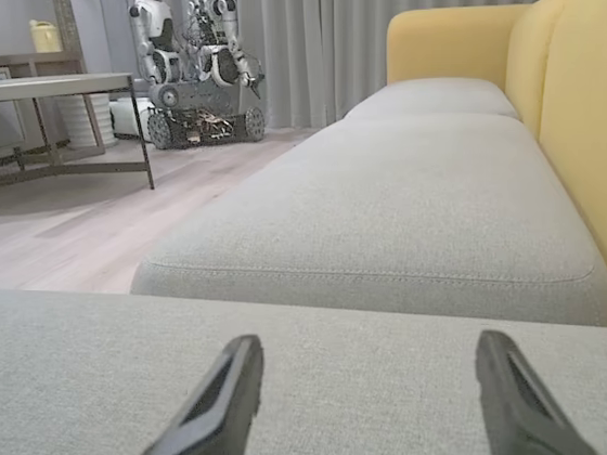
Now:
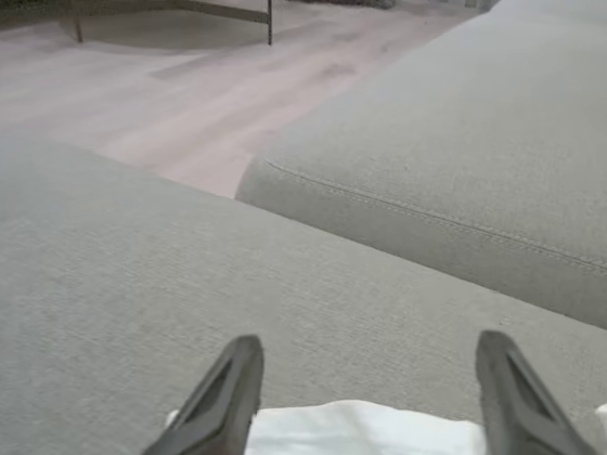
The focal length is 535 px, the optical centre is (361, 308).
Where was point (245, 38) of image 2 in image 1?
[127, 188]
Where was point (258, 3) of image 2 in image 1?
[135, 156]
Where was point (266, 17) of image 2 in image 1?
[144, 166]
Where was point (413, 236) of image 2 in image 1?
[296, 293]
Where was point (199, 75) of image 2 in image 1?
[87, 226]
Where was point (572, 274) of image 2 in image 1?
[437, 290]
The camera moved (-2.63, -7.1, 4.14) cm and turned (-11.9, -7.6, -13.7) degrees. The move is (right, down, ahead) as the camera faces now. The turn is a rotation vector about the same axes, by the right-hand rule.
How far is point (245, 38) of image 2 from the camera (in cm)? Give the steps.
In image 1: (127, 188)
Lens distortion: small
Without the rotation = (127, 188) rotated by (11.9, 7.6, 13.7) degrees = (241, 26)
Parallax in y = 26 - 38 = -12 px
Pixels from centre = 26 - 308 = -282 px
Depth = (focal length * move down - pixels from centre * move ahead) / parallax = (535 * (-7.1) - (-282) * 4.14) / (-12) = (-3798.5 - (-1167.48)) / (-12) = -2631.02 / (-12) = 219.3 cm
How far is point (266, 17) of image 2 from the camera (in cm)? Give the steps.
In image 1: (144, 166)
Lens distortion: small
Without the rotation = (144, 166) rotated by (11.9, 7.6, 13.7) degrees = (262, 5)
Parallax in y = 5 - 17 = -12 px
Pixels from centre = 5 - 308 = -303 px
Depth = (focal length * move down - pixels from centre * move ahead) / parallax = (535 * (-7.1) - (-303) * 4.14) / (-12) = (-3798.5 - (-1254.42)) / (-12) = -2544.08 / (-12) = 212.0 cm
